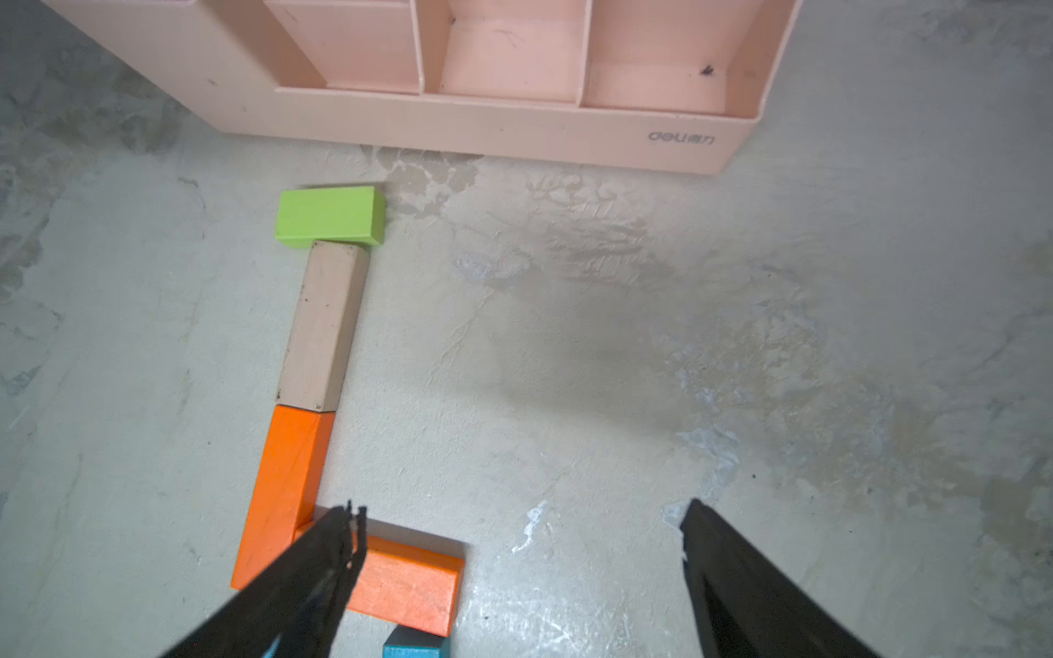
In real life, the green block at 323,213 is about 6.5 cm long.
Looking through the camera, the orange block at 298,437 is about 20.2 cm away.
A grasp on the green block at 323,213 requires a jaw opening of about 3.2 cm.
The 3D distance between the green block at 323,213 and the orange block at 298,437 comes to 12.1 cm.
